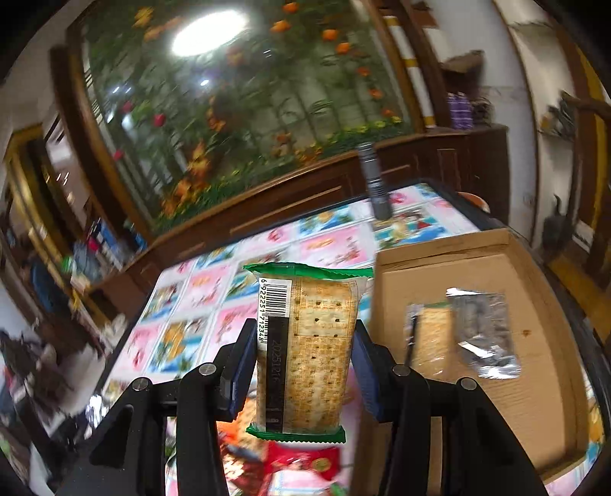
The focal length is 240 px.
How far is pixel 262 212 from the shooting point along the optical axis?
1.27m

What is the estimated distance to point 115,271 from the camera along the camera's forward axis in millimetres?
1280

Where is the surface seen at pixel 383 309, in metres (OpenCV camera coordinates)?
(0.099, 0.056, 0.269)

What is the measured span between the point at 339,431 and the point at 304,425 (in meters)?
0.02

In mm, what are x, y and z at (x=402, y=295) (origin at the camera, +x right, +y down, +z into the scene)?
(128, 41, 276)

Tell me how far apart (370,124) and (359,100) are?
157mm

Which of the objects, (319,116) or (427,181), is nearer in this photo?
(427,181)

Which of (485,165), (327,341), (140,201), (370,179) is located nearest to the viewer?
(327,341)

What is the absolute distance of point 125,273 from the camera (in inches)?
48.90

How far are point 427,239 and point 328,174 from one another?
0.94 metres

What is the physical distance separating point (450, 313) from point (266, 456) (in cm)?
22.8

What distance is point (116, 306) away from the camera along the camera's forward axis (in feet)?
4.58

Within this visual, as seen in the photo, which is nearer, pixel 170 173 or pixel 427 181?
pixel 427 181

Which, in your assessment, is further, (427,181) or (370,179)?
(427,181)

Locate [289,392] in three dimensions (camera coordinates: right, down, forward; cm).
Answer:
(-0.6, 6.4, 10.3)

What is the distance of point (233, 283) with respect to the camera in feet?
1.53

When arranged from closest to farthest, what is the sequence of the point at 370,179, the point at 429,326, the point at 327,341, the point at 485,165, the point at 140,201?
the point at 327,341
the point at 429,326
the point at 370,179
the point at 485,165
the point at 140,201

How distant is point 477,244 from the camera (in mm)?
254

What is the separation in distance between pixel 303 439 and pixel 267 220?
49.38 inches

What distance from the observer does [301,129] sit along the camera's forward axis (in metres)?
1.14

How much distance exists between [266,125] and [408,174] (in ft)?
2.77

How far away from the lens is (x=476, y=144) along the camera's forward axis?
3.042ft

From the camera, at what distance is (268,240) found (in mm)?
546
